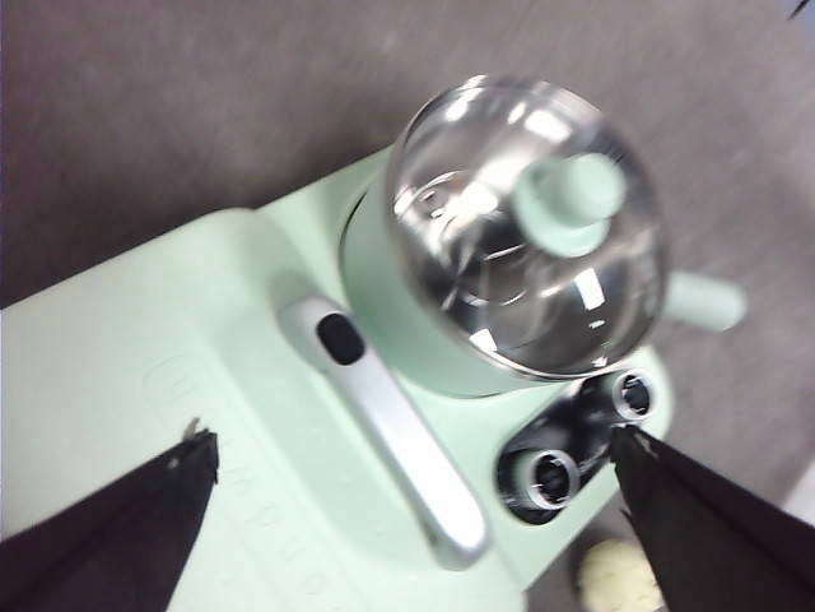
<question>Relative to the TCP, is the small steamer at (524, 242) off to the right? True or false?</question>
<answer>True</answer>
<question>Is the flat grill lid at (115, 383) to your left, gripper-wise? True or false?</question>
<answer>True</answer>
<question>Measured only along the gripper's pointing direction, how far away from the fingertips is the small steamer at (524, 242)? A rough figure will do.</question>
<answer>About 16 cm</answer>
<question>would 20 cm of forward travel leave the gripper short of the flat grill lid at (115, 383)
True or false?</question>
<answer>False</answer>
